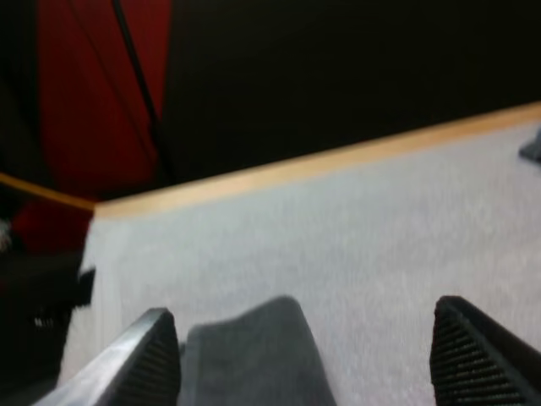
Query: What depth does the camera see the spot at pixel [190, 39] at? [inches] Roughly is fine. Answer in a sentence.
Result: From the look of it, the spot at pixel [190, 39] is 46 inches from the camera.
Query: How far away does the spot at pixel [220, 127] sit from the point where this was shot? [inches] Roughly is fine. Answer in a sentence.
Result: The spot at pixel [220, 127] lies at roughly 51 inches from the camera.
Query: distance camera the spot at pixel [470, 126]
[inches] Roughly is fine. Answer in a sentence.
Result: The distance between the lens and the spot at pixel [470, 126] is 35 inches.
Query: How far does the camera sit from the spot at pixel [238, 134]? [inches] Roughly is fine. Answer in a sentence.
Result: The camera sees the spot at pixel [238, 134] at a depth of 52 inches.
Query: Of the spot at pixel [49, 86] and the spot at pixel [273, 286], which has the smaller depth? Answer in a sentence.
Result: Of the spot at pixel [49, 86] and the spot at pixel [273, 286], the shallower in depth is the spot at pixel [273, 286].
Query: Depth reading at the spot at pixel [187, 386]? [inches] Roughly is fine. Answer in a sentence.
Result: Seen from the camera, the spot at pixel [187, 386] lies at a depth of 20 inches.
